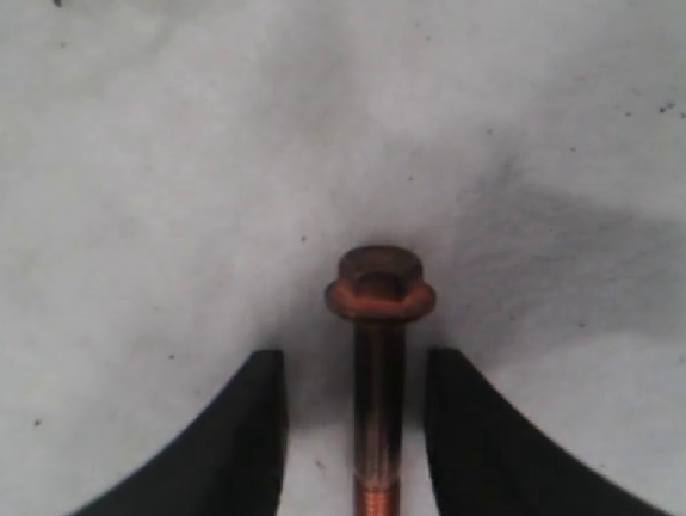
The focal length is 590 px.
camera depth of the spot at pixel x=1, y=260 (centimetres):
12
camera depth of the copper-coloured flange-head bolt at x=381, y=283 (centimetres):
10
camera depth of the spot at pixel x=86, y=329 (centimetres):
12
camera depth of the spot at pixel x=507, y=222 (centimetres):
11
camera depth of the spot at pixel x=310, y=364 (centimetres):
12
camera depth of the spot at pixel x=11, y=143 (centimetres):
11
